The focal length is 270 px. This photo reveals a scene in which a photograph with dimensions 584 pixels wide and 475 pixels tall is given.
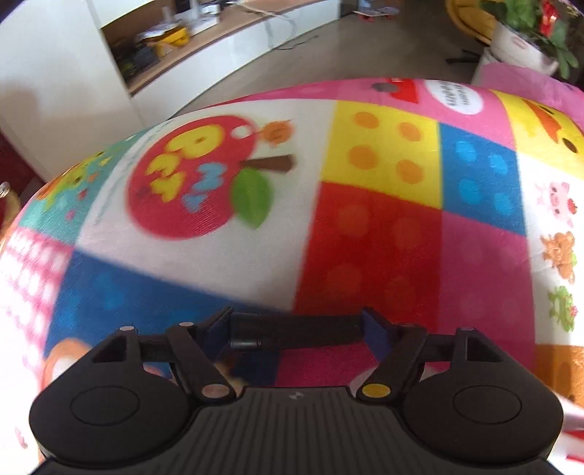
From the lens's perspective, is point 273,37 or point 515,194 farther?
point 273,37

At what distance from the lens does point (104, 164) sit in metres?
0.22

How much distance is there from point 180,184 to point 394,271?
172 millimetres

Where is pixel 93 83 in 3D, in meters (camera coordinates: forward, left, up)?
(0.606, 0.691, 0.557)

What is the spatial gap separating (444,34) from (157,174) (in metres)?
2.61

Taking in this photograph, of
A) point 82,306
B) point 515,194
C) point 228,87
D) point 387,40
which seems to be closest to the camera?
point 82,306

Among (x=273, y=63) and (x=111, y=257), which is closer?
(x=111, y=257)

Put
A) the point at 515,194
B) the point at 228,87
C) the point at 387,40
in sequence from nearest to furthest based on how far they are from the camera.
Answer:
the point at 515,194 → the point at 228,87 → the point at 387,40

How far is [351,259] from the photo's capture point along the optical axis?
6.90 inches

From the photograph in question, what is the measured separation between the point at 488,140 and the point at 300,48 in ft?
4.90

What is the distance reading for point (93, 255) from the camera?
0.18m

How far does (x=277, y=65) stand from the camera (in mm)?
1180

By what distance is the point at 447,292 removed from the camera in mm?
166

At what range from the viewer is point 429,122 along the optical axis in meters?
0.21

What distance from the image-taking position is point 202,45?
35.35 inches

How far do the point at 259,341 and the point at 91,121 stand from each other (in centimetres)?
103.5

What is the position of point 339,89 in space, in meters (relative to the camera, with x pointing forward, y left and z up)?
(0.238, -0.044, 0.156)

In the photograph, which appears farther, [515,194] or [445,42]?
[445,42]

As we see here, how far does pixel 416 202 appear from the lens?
18.8 cm

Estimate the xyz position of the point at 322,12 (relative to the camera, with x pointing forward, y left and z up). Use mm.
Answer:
(1311, -174, 1558)

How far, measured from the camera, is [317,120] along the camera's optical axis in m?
0.21

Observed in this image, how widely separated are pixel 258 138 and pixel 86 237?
174 mm

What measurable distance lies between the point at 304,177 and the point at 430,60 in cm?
179.6
